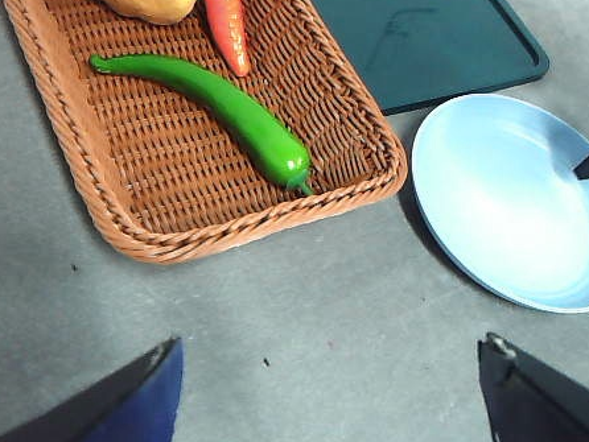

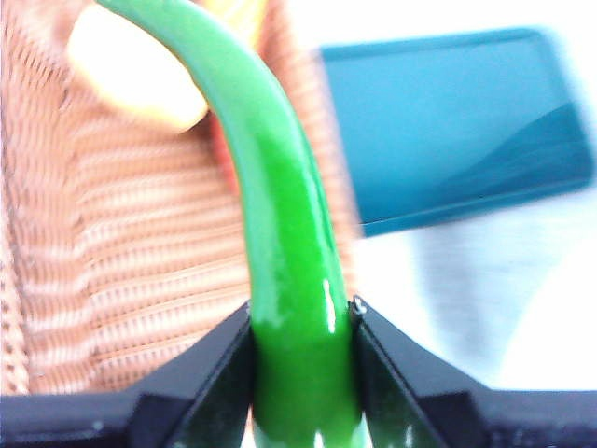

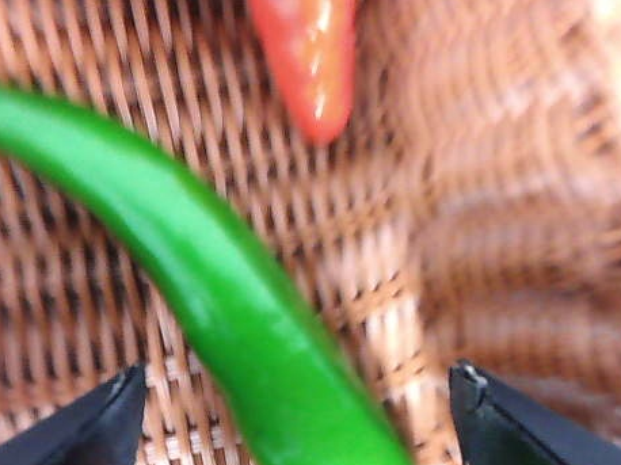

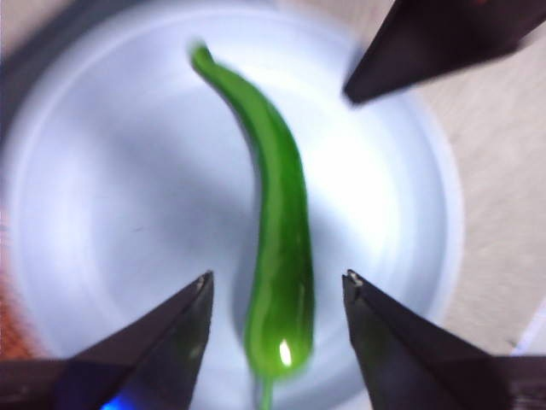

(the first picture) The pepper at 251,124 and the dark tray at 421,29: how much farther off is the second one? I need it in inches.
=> about 6 inches
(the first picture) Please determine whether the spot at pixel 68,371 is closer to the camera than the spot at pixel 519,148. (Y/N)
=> Y
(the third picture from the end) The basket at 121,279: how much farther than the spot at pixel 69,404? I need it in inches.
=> about 9 inches
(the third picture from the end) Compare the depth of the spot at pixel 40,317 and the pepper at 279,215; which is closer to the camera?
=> the pepper at 279,215
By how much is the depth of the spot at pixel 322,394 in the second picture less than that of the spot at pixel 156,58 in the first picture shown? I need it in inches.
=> 12 inches
